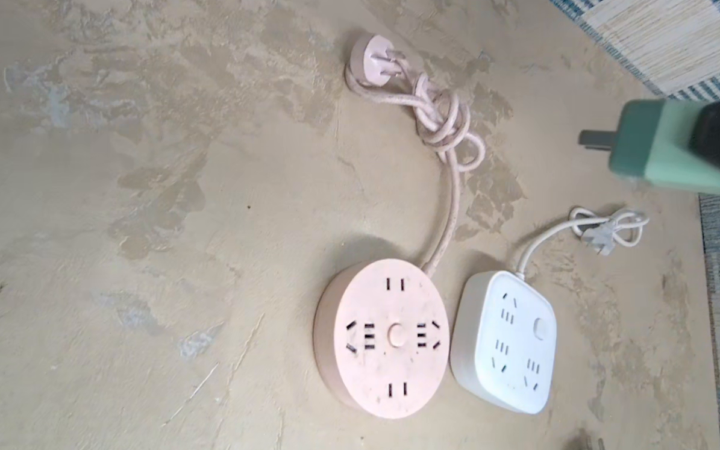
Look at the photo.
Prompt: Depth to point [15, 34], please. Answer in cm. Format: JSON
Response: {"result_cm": 21.1}

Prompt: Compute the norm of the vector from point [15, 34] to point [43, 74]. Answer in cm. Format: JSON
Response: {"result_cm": 2.3}

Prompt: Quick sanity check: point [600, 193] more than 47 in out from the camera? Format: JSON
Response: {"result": false}

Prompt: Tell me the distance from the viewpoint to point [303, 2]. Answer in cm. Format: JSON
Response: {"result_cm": 32.2}

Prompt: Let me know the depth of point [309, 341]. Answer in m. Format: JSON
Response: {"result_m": 0.275}

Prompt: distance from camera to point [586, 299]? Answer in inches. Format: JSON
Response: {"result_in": 18.6}

